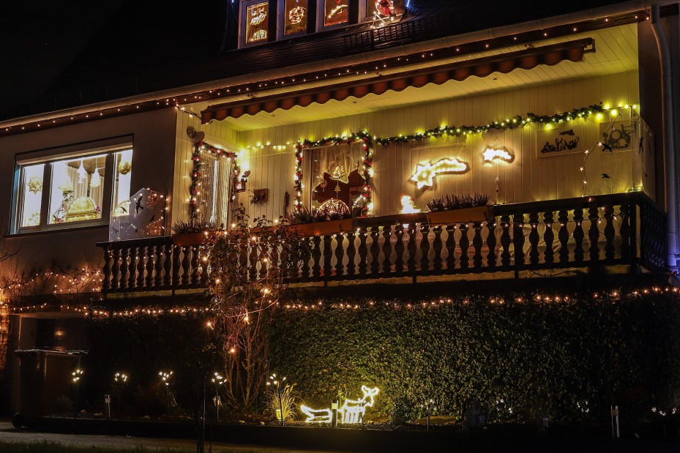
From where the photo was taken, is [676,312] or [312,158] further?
[312,158]

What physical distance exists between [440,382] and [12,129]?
38.8 ft

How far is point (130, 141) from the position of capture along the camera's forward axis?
1736 cm

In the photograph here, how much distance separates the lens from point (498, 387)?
11346 millimetres

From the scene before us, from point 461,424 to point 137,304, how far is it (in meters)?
6.54

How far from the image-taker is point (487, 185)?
15.0m

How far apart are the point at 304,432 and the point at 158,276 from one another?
5.24 metres

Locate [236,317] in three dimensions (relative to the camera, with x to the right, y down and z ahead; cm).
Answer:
(-157, 139, 1334)

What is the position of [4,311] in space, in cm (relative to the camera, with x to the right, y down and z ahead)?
(-696, 176, 1829)

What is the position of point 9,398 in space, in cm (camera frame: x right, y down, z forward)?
(-663, 345, 1764)

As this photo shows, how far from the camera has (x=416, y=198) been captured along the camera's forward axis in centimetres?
1564

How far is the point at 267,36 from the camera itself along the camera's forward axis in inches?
666

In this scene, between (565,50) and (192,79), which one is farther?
(192,79)

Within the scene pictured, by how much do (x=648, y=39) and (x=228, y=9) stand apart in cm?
837

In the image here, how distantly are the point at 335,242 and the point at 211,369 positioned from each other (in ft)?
18.9

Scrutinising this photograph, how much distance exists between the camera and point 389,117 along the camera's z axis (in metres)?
16.2

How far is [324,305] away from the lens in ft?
42.9

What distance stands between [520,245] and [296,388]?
4.01 meters

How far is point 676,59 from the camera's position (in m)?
12.4

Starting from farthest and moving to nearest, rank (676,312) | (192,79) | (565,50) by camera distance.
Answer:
1. (192,79)
2. (565,50)
3. (676,312)

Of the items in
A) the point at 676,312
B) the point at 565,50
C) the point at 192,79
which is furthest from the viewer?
the point at 192,79

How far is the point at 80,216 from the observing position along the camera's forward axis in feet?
59.7
